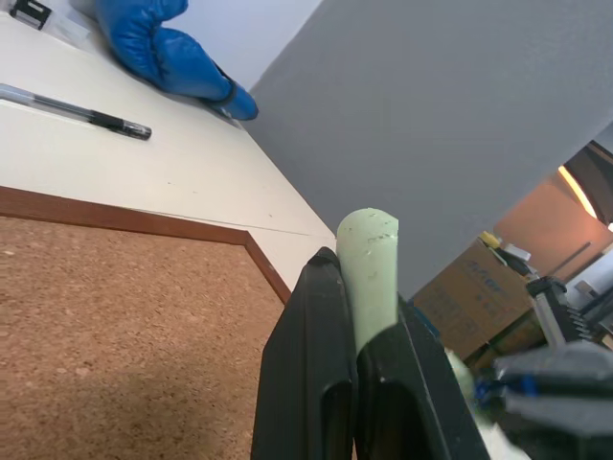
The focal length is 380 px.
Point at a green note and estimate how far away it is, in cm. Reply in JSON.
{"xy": [369, 258], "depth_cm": 7.6}
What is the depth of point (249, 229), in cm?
38.5
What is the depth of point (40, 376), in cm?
12.5
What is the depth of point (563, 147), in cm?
68.0
